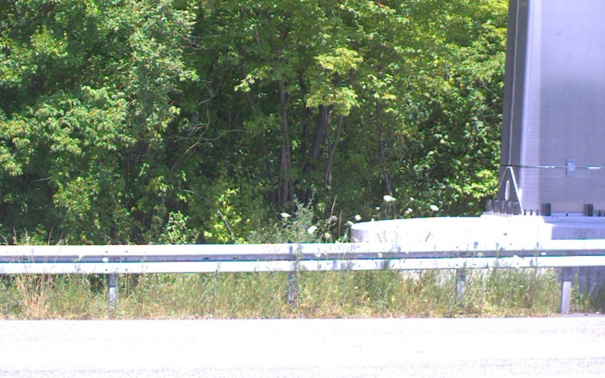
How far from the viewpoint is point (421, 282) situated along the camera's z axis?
2101cm

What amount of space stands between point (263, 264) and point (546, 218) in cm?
458

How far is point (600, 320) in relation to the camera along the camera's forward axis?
20294 mm

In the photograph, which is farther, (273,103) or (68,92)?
(273,103)

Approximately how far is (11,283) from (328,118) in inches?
259

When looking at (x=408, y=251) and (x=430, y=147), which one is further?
(x=430, y=147)

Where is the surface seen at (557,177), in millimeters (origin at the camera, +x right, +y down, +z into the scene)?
(3267, -150, 23501)

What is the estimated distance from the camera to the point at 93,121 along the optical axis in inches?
849

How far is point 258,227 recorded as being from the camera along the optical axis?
78.7 ft

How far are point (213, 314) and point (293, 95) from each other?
297 inches

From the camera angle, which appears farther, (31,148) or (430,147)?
(430,147)

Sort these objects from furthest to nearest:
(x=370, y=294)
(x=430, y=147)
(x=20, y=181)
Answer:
(x=430, y=147)
(x=20, y=181)
(x=370, y=294)

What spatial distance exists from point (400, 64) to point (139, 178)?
381 cm

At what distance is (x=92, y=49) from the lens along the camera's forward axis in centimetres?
2198

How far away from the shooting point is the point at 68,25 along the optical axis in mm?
21991

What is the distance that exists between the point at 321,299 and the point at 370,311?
0.58m

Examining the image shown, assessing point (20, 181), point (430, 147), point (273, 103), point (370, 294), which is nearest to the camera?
point (370, 294)

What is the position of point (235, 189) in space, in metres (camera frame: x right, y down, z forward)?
(-0.87, 0.00, 23.76)

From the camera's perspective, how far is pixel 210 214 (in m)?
24.4

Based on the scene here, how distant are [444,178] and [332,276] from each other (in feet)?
31.9

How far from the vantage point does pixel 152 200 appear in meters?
24.3

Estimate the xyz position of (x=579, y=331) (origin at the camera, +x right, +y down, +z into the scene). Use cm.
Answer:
(279, 143, 1861)

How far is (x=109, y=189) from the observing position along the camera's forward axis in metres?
21.6
